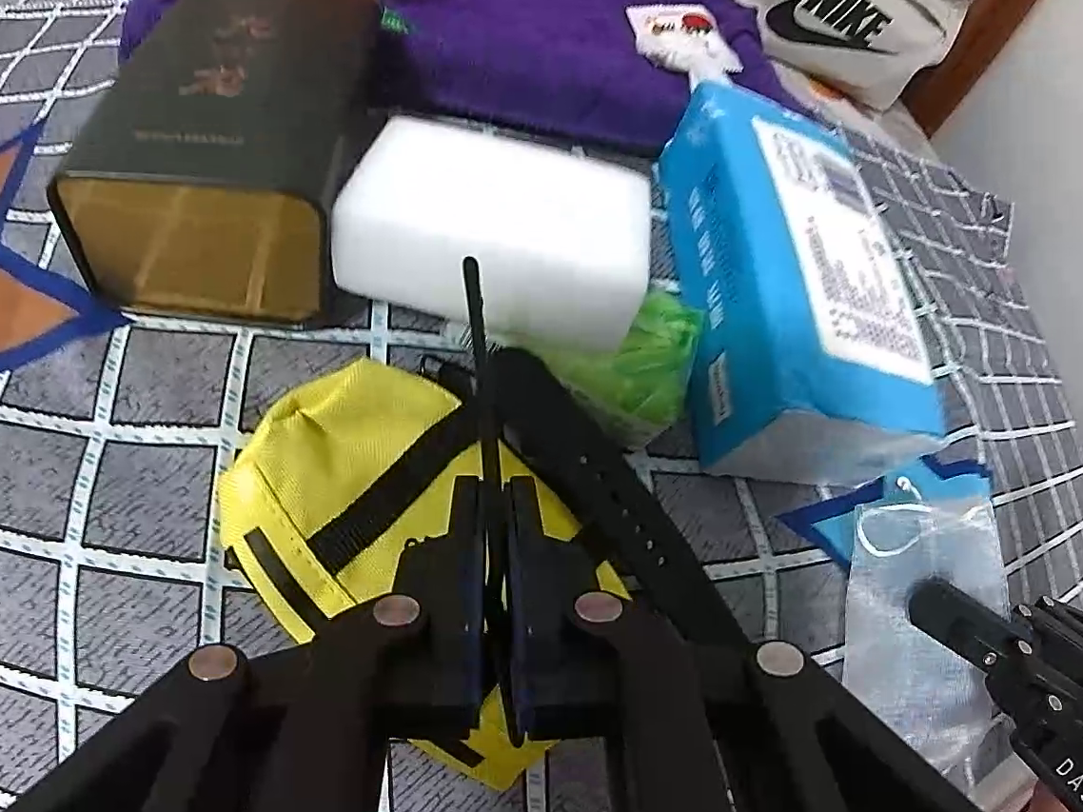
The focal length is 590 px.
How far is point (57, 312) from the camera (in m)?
0.156
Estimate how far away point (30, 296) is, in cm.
15.5
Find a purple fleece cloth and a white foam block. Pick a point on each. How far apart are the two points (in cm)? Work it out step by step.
Purple fleece cloth: pixel (522, 33), depth ≈ 30.0 cm
White foam block: pixel (559, 231), depth ≈ 14.3 cm
Gap across the image ≈ 14.9 cm
Depth gap = 30.0 - 14.3 = 15.7 cm
Distance = sqrt(gap across the image^2 + depth gap^2) = sqrt(14.9^2 + 15.7^2) = 21.6 cm
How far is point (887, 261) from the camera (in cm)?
19.2
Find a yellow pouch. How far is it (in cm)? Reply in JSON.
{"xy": [321, 446], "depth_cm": 13.3}
